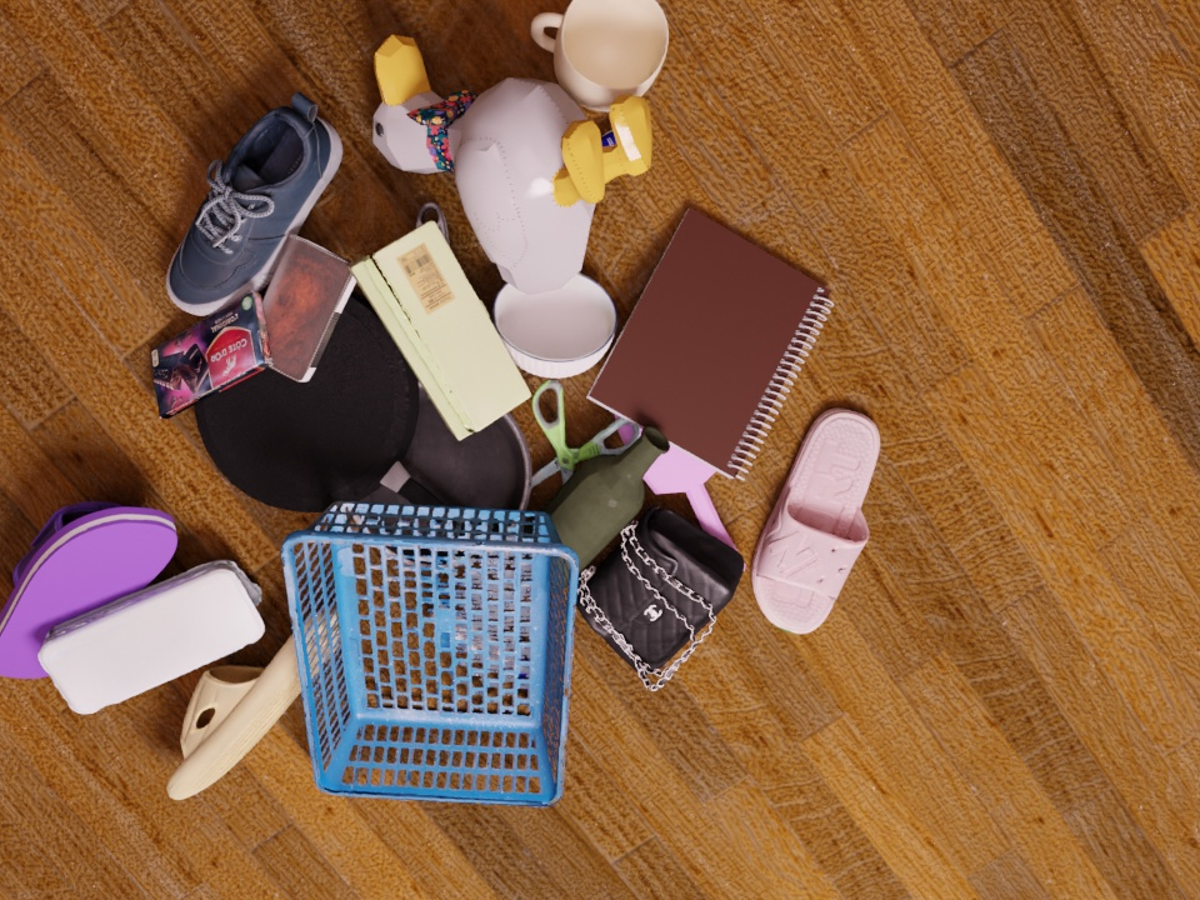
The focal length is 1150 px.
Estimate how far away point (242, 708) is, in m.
1.14
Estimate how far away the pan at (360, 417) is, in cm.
110.7
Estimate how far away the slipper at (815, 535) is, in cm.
115.6
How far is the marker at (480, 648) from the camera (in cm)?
120.5
